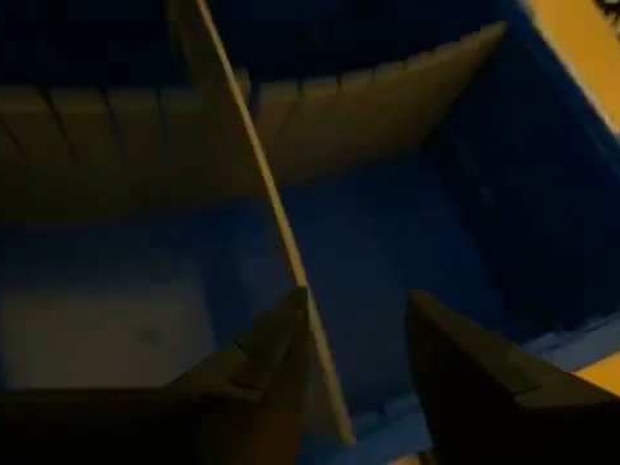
Which is the more distant of pixel [271, 346] and pixel [585, 40]? Answer in a sentence.
Between pixel [271, 346] and pixel [585, 40], the more distant from the lens is pixel [585, 40].
Pixel [274, 403] and pixel [567, 415]: which one is nearer to the camera? Answer in a sentence.
From the camera's viewpoint, the closer of pixel [274, 403] and pixel [567, 415] is pixel [567, 415].
Which lies at a shorter distance from the camera: pixel [441, 351] or pixel [509, 377]? Answer in a sentence.
In this photo, of pixel [441, 351] and pixel [509, 377], the one closer to the camera is pixel [509, 377].
So how far away from us is pixel [508, 375] in this picture in metres? Tell me briefly.
The distance from the camera to pixel [508, 375] is 0.062 m.
Say how far pixel [271, 346] is from pixel [274, 403]. Use metres. Answer in a sentence.
The segment joining pixel [271, 346] and pixel [274, 403] has a length of 0.009 m.
What's the distance between pixel [508, 375] and pixel [567, 415] in metres? Tell me briefly.
distance from pixel [508, 375] to pixel [567, 415] is roughly 0.015 m
How far is it from pixel [509, 377] over to pixel [441, 351] in metres? Answer in a sentence.
In the real scene, pixel [509, 377] and pixel [441, 351] are separated by 0.021 m, point to point.
